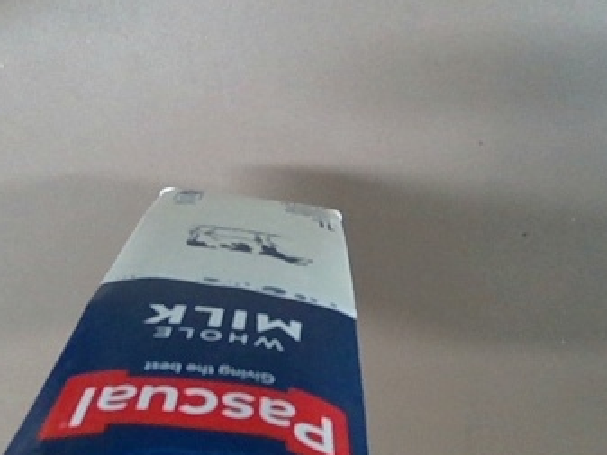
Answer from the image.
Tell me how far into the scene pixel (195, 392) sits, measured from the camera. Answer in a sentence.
It's roughly 4.8in from the lens.
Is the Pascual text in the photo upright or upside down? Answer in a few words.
Upside down
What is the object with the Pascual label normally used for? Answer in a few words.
Holding milk
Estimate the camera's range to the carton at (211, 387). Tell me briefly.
Around 4.9in.
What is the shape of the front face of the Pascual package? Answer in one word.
Rectangular
